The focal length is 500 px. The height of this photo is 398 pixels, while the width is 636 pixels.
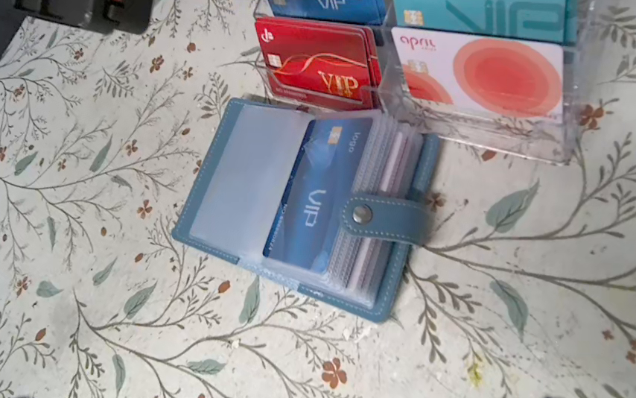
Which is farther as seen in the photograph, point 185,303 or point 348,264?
point 185,303

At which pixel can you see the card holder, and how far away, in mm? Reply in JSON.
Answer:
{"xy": [219, 185], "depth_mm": 337}

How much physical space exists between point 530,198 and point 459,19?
0.09 m

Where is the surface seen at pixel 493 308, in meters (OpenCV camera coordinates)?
(0.084, 0.048, 0.255)

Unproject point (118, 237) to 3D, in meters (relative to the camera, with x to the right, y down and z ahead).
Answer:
(-0.157, 0.026, 0.387)

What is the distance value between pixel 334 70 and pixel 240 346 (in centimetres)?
16.8

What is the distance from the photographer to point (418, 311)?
0.27 m

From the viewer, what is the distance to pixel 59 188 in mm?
441

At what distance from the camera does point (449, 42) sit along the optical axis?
25.5 cm

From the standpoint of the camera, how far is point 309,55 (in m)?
0.32

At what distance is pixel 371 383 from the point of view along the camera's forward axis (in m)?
0.27

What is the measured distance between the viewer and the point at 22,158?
484 mm

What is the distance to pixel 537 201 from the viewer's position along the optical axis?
262mm

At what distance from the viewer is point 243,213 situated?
319mm

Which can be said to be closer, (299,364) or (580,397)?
(580,397)

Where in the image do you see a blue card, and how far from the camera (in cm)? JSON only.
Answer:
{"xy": [323, 1], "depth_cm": 30.2}

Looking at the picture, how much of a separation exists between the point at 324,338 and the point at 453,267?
0.08 meters

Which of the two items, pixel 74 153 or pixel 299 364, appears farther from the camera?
pixel 74 153

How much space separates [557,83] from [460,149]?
0.06 meters
